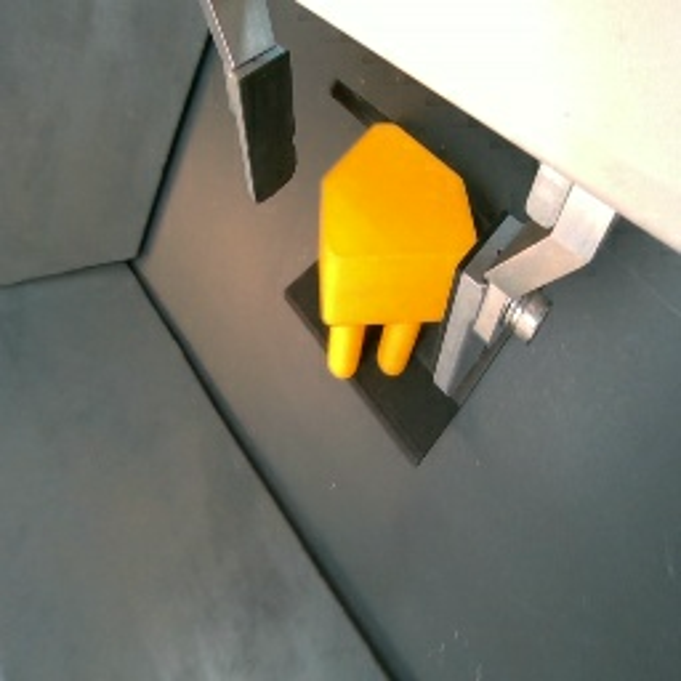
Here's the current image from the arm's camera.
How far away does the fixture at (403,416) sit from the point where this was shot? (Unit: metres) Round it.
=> 0.25 metres from the camera.
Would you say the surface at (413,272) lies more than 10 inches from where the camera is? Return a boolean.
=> False
